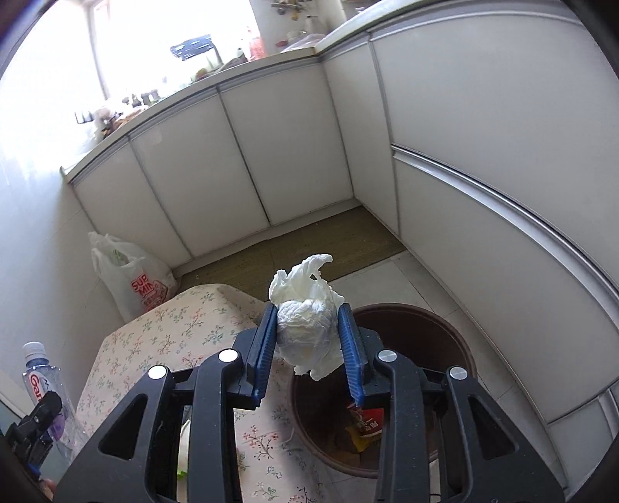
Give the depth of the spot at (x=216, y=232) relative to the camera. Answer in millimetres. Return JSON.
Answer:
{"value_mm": 1014}
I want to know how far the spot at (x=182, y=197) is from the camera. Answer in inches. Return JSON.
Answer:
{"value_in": 34.5}
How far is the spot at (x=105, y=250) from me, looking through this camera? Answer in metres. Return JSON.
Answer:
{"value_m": 0.729}
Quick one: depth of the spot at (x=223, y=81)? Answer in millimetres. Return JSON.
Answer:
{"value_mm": 668}
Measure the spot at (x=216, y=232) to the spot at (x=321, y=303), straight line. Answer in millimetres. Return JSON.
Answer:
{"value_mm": 1002}
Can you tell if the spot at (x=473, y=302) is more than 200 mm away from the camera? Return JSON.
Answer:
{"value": true}
